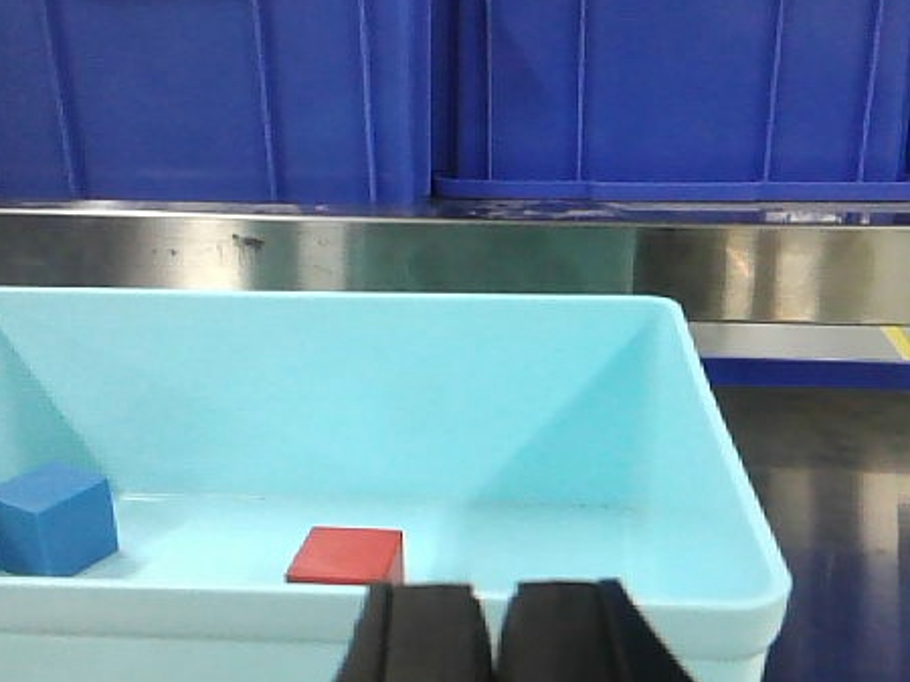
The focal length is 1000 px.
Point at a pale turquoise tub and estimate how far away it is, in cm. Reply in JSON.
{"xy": [720, 456], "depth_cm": 29.0}
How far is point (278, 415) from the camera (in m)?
0.445
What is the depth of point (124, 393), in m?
0.449
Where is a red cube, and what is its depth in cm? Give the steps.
Pixel: (346, 553)
Opposite edges: (296, 554), (404, 558)
Apparent size = sqrt((404 - 296)^2 + (558 - 554)^2) = 108 px
Real size: about 3.7 cm
Depth = focal length * real size / apparent size = 1000 * 3.7 / 108 = 34.3 cm
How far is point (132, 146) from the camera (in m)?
0.658
